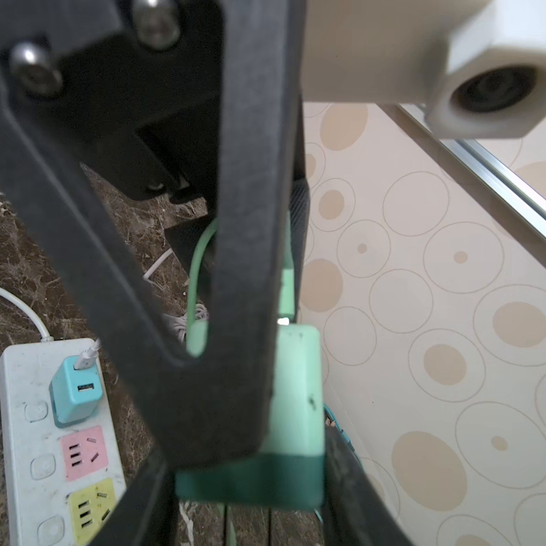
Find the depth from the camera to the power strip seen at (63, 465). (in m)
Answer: about 0.247 m
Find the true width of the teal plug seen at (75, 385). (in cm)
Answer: about 4.4 cm
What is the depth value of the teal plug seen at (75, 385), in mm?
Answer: about 245 mm
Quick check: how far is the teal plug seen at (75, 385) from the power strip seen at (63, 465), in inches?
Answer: about 2.4 in
